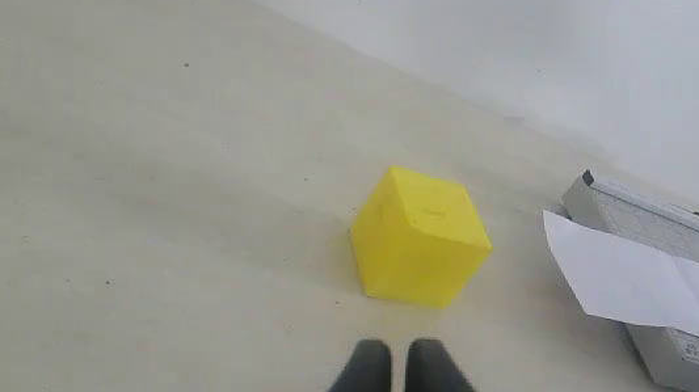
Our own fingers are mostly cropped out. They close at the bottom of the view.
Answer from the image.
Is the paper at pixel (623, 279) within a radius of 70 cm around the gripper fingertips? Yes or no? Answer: Yes
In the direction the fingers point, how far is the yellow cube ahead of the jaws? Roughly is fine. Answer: 24 cm
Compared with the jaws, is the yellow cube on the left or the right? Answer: Right
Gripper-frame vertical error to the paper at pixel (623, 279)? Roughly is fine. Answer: 14 cm down
